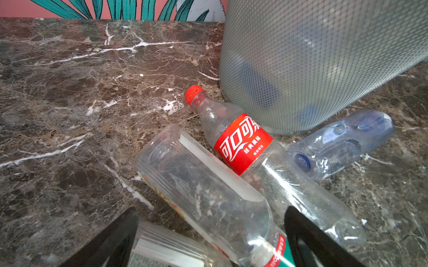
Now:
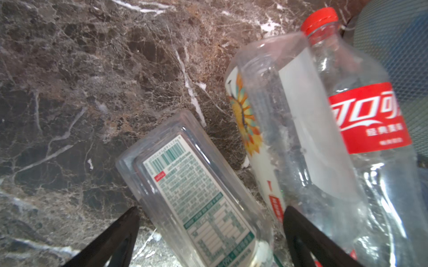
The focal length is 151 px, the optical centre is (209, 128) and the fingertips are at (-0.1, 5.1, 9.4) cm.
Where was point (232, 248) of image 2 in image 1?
out of view
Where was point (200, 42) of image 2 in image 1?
[122, 145]
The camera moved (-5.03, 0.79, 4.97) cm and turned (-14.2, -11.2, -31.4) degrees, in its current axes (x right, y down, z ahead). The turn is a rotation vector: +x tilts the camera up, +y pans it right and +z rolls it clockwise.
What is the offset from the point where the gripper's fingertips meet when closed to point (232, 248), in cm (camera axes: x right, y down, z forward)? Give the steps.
Match in image 1: out of view, so can't triangulate
Estimated depth ≈ 8.2 cm
Right of the camera ≈ 1.3 cm
Down from the camera ≈ 6.2 cm
From the fingertips = (right, down, depth) - fingertips = (1.3, 6.2, 8.2) - (-0.1, 5.1, 9.4) = (1.4, 1.1, -1.2) cm
Between the fingers? yes
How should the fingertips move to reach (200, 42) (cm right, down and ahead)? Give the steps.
Match in image 1: (122, 145)
Lens distortion: small
Corrected for the turn = (122, 145) rotated by (14.2, 11.2, 31.4) degrees = (168, 71)
Disparity in x = 168 - 200 = -32 px
Pixels from centre = 168 - 209 = -41 px
Depth = (focal length * move right - pixels from centre * move ahead) / disparity = (151 * (-5.03) - (-41) * 4.97) / (-32) = (-759.53 - (-203.77)) / (-32) = -555.76 / (-32) = 17.4 cm
Right of the camera ≈ -1.0 cm
Down from the camera ≈ -9.4 cm
From the fingertips = (right, down, depth) - fingertips = (-1.0, -9.4, 17.4) - (-0.1, 5.1, 9.4) = (-0.9, -14.5, 8.0) cm
Between the fingers? no
